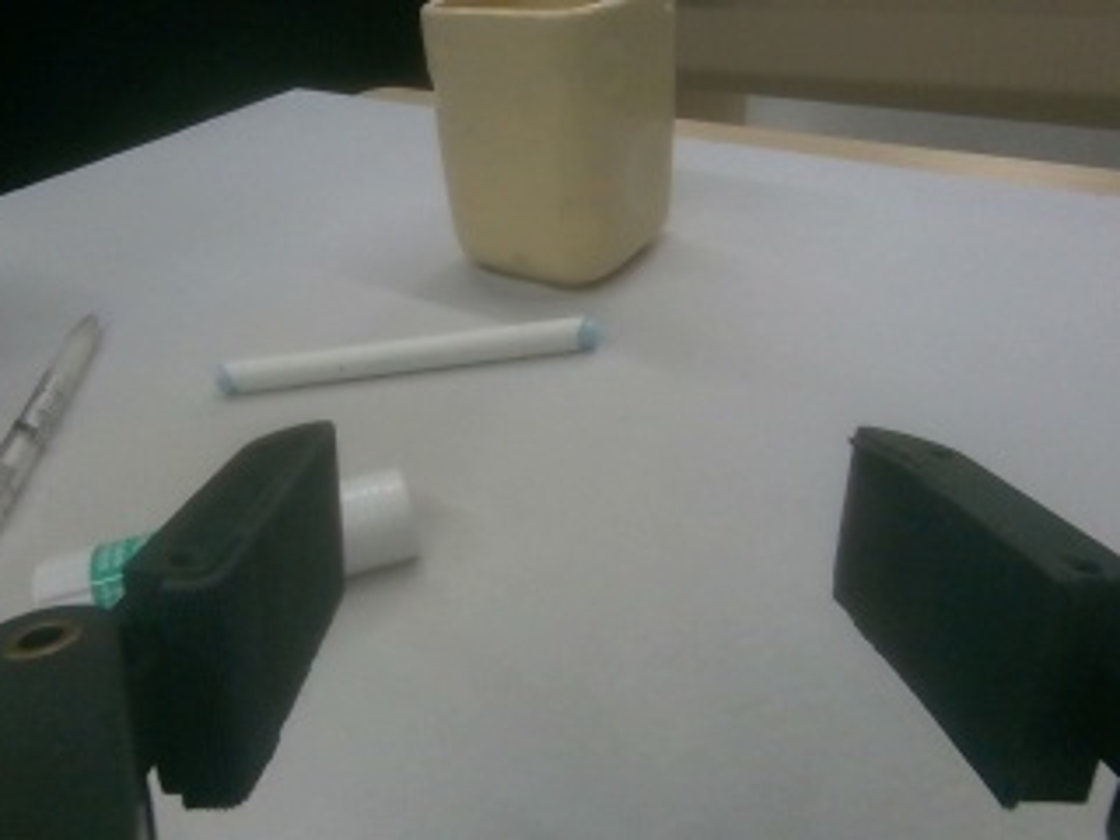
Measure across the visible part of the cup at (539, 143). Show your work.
Real size ≈ 10.0 cm
Opposite edges: (442, 143), (670, 143)
Size in the image = 670 − 442 = 228 px
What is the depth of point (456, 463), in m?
0.249
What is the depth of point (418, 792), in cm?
16.4
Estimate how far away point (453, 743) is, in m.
0.172
